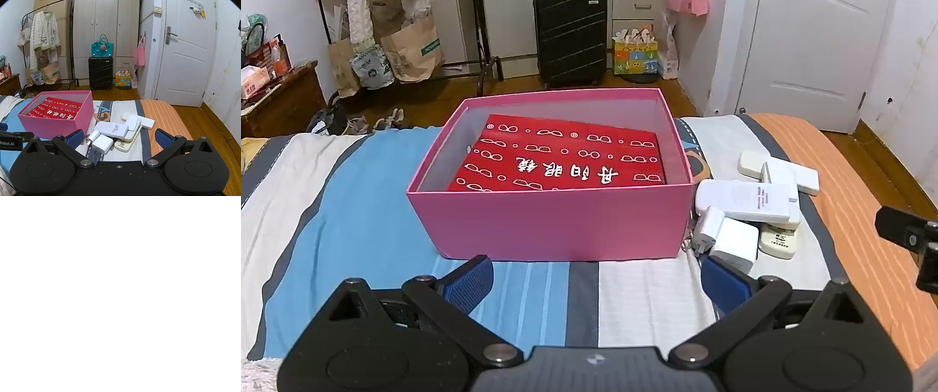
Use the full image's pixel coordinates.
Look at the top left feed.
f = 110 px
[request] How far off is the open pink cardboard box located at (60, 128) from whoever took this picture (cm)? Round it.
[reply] ~32 centimetres.
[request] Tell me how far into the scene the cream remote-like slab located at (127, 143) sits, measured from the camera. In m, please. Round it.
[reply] ~0.36 metres.
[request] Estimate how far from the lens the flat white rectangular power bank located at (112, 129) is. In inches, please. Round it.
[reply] ~15 inches.
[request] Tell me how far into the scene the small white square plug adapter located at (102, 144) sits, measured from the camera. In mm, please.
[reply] ~341 millimetres.
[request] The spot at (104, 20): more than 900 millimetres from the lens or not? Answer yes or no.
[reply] Yes.
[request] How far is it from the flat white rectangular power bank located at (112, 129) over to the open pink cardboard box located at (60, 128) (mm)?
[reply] ~173 millimetres.
